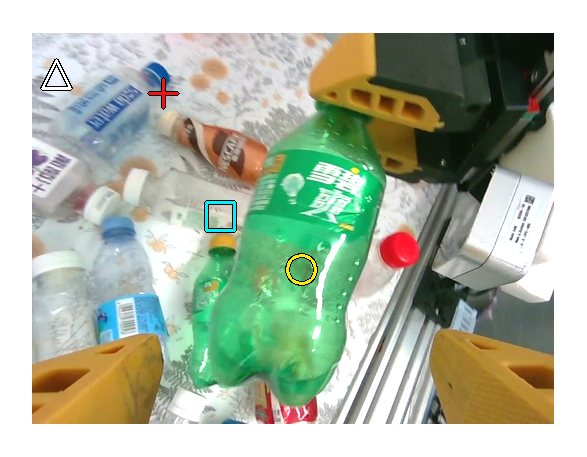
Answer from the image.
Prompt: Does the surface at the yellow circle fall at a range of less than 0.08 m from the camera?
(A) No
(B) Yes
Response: (A)

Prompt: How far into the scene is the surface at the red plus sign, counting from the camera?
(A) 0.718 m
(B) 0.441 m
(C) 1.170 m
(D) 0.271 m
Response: (B)

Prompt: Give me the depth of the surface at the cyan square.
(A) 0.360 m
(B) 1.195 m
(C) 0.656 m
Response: (A)

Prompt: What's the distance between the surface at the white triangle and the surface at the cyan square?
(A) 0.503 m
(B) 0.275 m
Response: (B)

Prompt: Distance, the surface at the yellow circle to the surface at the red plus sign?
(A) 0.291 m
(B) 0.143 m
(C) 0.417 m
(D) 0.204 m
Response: (C)

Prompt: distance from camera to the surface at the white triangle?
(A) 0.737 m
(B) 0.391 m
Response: (B)

